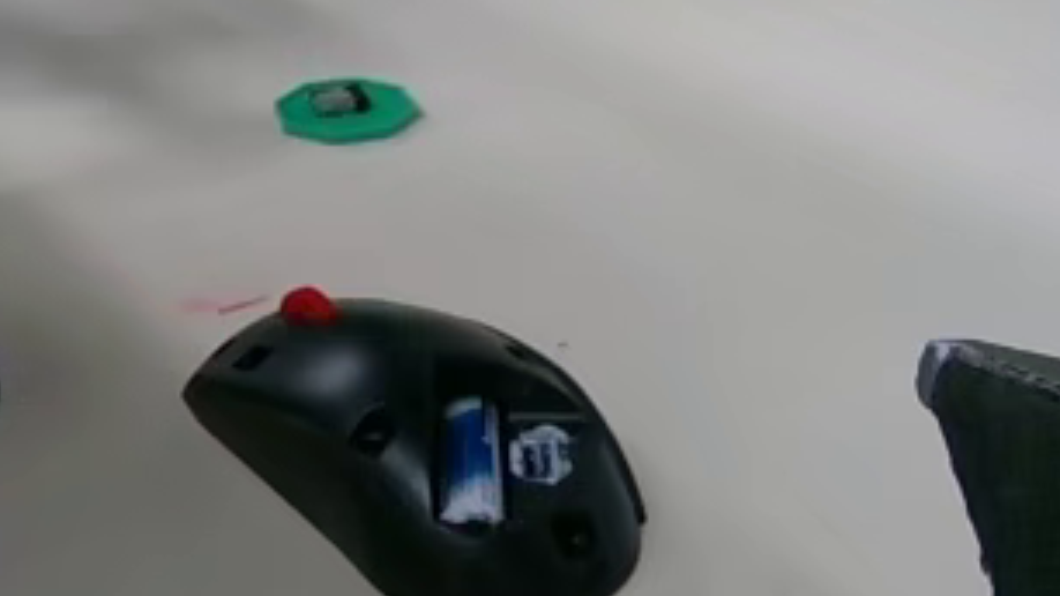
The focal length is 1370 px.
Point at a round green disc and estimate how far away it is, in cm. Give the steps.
Position in the image: (334, 112)
Edge pixels: (282, 117), (416, 104)
Size in pixels = √((416 - 282)² + (117 - 104)²) = 135 px
True size ≈ 4.7 cm
Distance = focal length · true size / size in pixels = 1370 · 4.7 / 135 = 47.7 cm
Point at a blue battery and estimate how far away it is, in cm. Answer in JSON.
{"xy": [472, 469], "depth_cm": 26.0}
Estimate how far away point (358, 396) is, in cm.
27.3
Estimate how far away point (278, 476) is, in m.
0.28
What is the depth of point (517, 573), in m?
0.25
